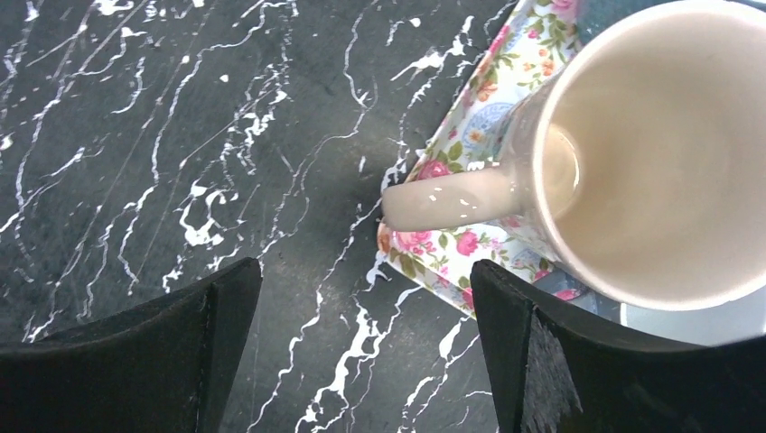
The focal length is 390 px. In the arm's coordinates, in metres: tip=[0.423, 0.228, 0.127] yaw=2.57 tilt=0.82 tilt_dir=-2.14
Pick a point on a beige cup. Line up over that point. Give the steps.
Beige cup: pixel (659, 153)
Going straight down, the gripper lands at: (370, 237)
Error right in the image: about 0.122 m
Error up in the image: about 0.044 m
Image right, in the arm's axes = (cos(yaw), sin(yaw)) = (cos(2.57), sin(2.57)) = (-0.841, 0.541)
Image up, in the arm's axes = (-sin(yaw), cos(yaw)) = (-0.541, -0.841)
Move = error right * image right + error up * image up = 0.122 * (-0.841, 0.541) + 0.044 * (-0.541, -0.841) = (-0.126, 0.029) m
New position = tip + move = (0.423, 0.228) + (-0.126, 0.029) = (0.297, 0.257) m
Length of the move = sqrt((-0.126)^2 + 0.029^2) = 0.129 m
Already lined up (within 0.02 m)? 0.129 >= 0.02, so no
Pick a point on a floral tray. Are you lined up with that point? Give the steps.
Floral tray: pixel (453, 253)
Going straight down, the gripper lands at: (370, 237)
Error right in the image: about 0.054 m
Error up in the image: about -0.010 m
Image right, in the arm's axes = (cos(yaw), sin(yaw)) = (cos(2.57), sin(2.57)) = (-0.841, 0.541)
Image up, in the arm's axes = (-sin(yaw), cos(yaw)) = (-0.541, -0.841)
Move = error right * image right + error up * image up = 0.054 * (-0.841, 0.541) + (-0.010) * (-0.541, -0.841) = (-0.040, 0.038) m
New position = tip + move = (0.423, 0.228) + (-0.040, 0.038) = (0.383, 0.266) m
Length of the move = sqrt((-0.040)^2 + 0.038^2) = 0.055 m
Lined up (within 0.02 m)? 0.055 >= 0.02, so no
